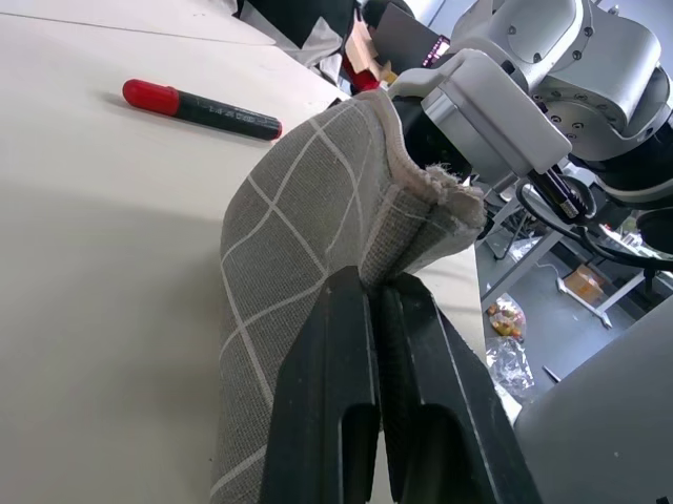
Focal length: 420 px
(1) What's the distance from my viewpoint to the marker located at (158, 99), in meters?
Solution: About 0.280 meters.
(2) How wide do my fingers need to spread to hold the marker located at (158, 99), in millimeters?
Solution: About 20 millimeters.
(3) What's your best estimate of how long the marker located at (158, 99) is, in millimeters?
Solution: About 125 millimeters.
